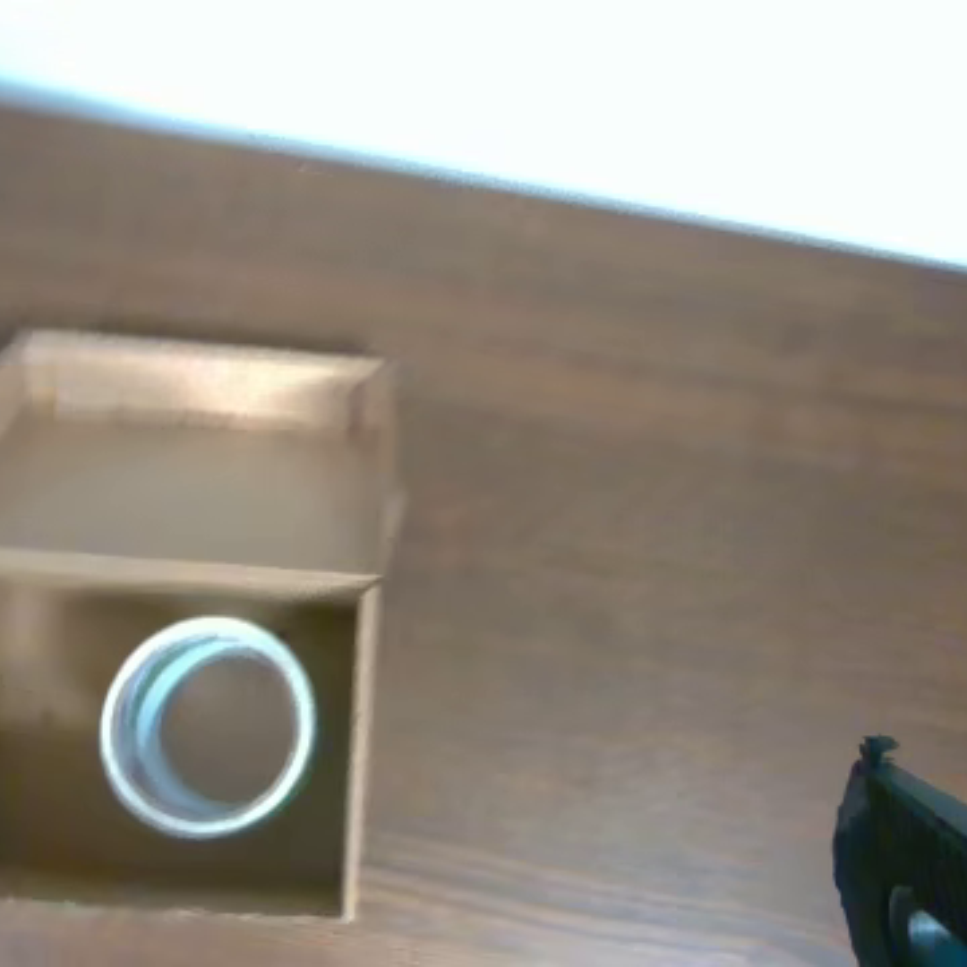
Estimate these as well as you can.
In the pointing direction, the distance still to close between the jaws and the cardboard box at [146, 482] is 30.0 centimetres.
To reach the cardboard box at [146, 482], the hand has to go left.
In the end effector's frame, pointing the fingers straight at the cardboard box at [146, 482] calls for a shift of 12.6 centimetres to the left and 10.0 centimetres down.
